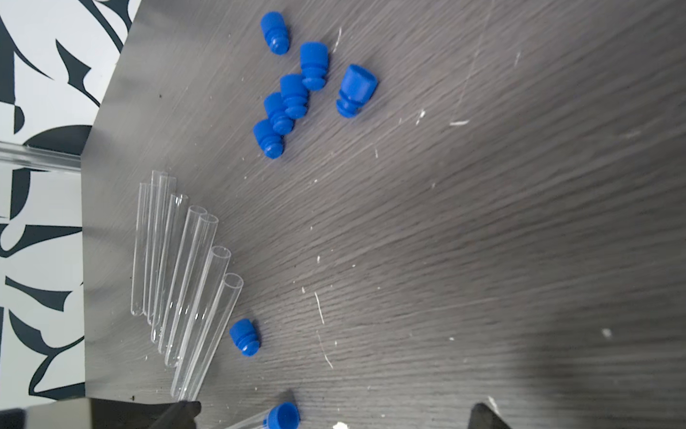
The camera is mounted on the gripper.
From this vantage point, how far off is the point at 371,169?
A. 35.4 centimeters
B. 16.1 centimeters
B
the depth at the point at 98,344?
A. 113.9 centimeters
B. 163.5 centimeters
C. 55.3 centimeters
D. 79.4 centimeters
C
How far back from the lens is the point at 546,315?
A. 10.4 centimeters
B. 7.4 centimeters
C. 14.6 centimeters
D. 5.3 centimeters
A
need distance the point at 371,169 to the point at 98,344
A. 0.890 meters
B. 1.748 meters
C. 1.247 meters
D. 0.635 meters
D
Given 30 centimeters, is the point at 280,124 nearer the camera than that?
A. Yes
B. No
A
